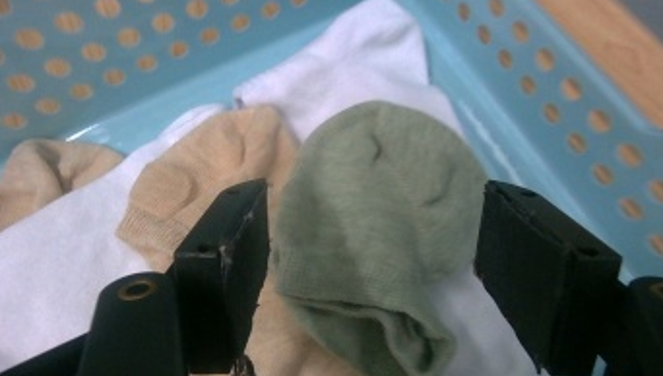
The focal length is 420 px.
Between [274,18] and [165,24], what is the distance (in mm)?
49

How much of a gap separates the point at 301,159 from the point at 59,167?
0.115m

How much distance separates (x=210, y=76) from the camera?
0.671 ft

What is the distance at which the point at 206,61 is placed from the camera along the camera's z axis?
7.85 inches

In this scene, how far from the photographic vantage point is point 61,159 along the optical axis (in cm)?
18.4

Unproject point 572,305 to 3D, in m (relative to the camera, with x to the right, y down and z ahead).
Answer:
(0.040, 0.019, 0.069)

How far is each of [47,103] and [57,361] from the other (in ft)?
0.504

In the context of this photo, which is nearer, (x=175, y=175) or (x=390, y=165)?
(x=390, y=165)

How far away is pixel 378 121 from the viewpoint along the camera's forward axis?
0.467 ft

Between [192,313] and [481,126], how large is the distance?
0.511 ft

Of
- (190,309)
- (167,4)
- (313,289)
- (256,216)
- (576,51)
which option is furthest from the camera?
(167,4)

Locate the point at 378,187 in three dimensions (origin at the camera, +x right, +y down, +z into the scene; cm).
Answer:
(1.5, 0.0, 13.4)

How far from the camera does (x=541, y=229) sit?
0.076 m

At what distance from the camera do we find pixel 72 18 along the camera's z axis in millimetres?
155

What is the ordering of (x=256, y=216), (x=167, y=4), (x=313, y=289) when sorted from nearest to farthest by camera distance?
1. (x=256, y=216)
2. (x=313, y=289)
3. (x=167, y=4)

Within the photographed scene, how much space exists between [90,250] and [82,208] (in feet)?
0.058

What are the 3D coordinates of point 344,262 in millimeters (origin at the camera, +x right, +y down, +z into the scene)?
(4, 22, 123)

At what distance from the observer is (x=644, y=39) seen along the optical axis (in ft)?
0.396

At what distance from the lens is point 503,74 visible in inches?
7.08

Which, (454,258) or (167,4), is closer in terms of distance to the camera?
(454,258)

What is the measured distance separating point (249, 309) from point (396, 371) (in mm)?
62

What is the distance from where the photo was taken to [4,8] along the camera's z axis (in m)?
0.142

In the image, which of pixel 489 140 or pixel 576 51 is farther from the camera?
pixel 489 140
